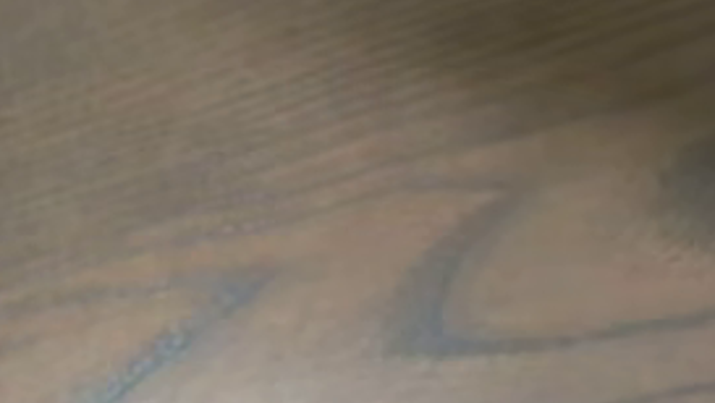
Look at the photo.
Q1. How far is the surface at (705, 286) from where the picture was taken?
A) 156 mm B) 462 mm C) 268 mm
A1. C

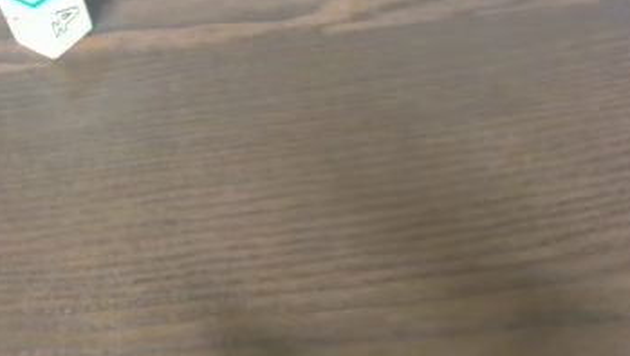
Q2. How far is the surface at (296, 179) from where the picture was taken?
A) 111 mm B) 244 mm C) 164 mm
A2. B

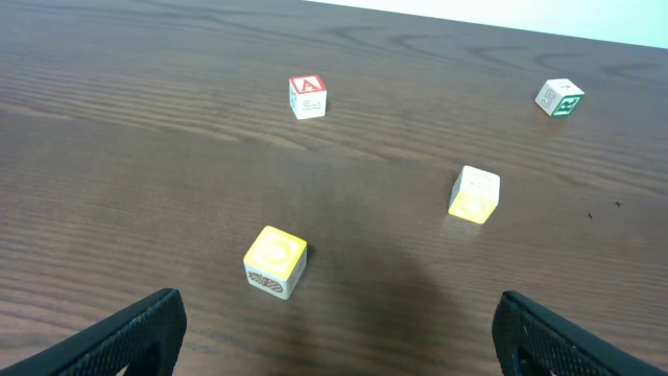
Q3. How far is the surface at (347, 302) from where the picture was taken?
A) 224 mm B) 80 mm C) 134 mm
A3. A

